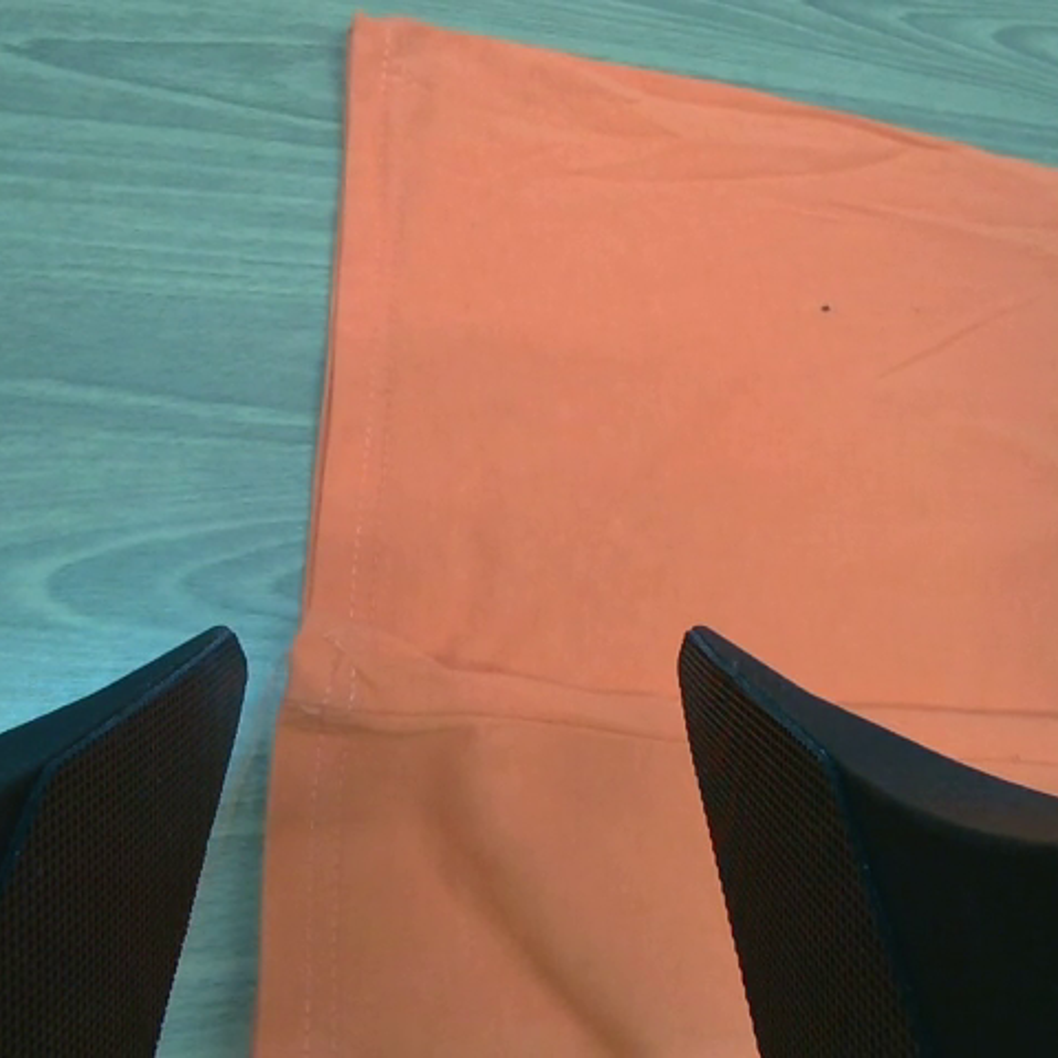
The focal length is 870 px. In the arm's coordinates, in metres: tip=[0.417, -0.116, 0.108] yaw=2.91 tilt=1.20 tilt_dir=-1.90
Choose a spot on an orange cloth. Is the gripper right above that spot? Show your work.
Orange cloth: pixel (812, 384)
Where the gripper would land: (392, 710)
Error right in the picture ≈ 0.139 m
Error up in the picture ≈ 0.112 m
Picture right, in the arm's axes = (cos(yaw), sin(yaw)) = (cos(2.91), sin(2.91)) = (-0.973, 0.230)
Picture up, in the arm's axes = (-sin(yaw), cos(yaw)) = (-0.230, -0.973)
Move = error right × picture right + error up × picture up = 0.139 × (-0.973, 0.230) + 0.112 × (-0.230, -0.973) = (-0.161, -0.077) m
Goal = tip + move = (0.417, -0.116) + (-0.161, -0.077) = (0.256, -0.193) m
Length of the move = √((-0.161)² + (-0.077)²) = 0.178 m
Lined up (within 0.02 m)? 0.178 ≥ 0.02, so no
